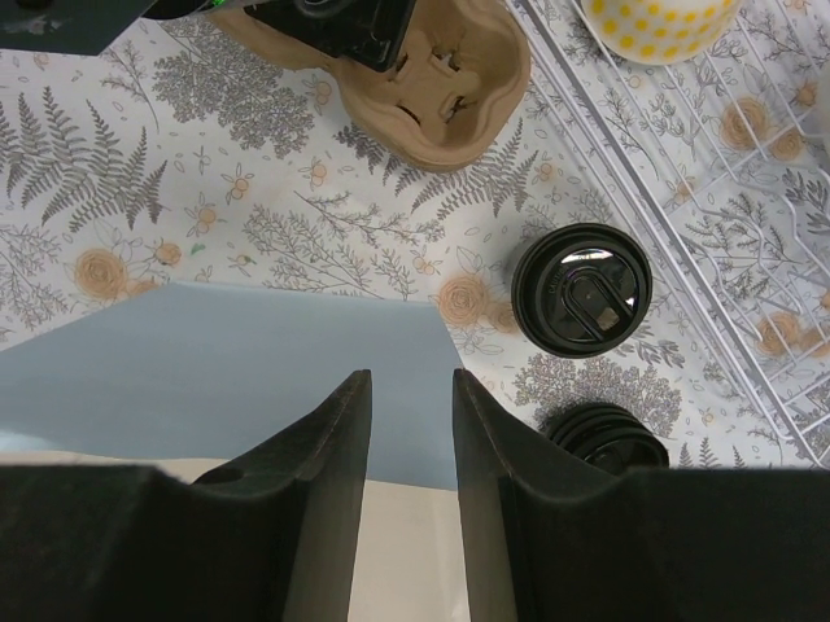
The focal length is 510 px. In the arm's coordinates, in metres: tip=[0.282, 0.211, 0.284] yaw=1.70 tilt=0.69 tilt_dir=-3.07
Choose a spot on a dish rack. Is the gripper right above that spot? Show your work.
Dish rack: pixel (733, 227)
Going straight down, the gripper lands at: (400, 280)
Error right in the image ≈ 0.278 m
Error up in the image ≈ 0.046 m
Image right, in the arm's axes = (cos(yaw), sin(yaw)) = (cos(1.70), sin(1.70)) = (-0.129, 0.992)
Image up, in the arm's axes = (-sin(yaw), cos(yaw)) = (-0.992, -0.129)
Move = error right · image right + error up · image up = 0.278 · (-0.129, 0.992) + 0.046 · (-0.992, -0.129) = (-0.081, 0.270) m
Goal = tip + move = (0.282, 0.211) + (-0.081, 0.270) = (0.201, 0.481) m
Distance to move = √((-0.081)² + 0.270²) = 0.282 m
Lined up (within 0.02 m)? 0.282 ≥ 0.02, so no
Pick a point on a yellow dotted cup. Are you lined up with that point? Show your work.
Yellow dotted cup: pixel (646, 31)
Going straight down, the gripper lands at: (400, 280)
Error right in the image ≈ 0.168 m
Error up in the image ≈ 0.177 m
Image right, in the arm's axes = (cos(yaw), sin(yaw)) = (cos(1.70), sin(1.70)) = (-0.129, 0.992)
Image up, in the arm's axes = (-sin(yaw), cos(yaw)) = (-0.992, -0.129)
Move = error right · image right + error up · image up = 0.168 · (-0.129, 0.992) + 0.177 · (-0.992, -0.129) = (-0.197, 0.144) m
Goal = tip + move = (0.282, 0.211) + (-0.197, 0.144) = (0.085, 0.355) m
Distance to move = √((-0.197)² + 0.144²) = 0.244 m
Lined up (within 0.02 m)? 0.244 ≥ 0.02, so no
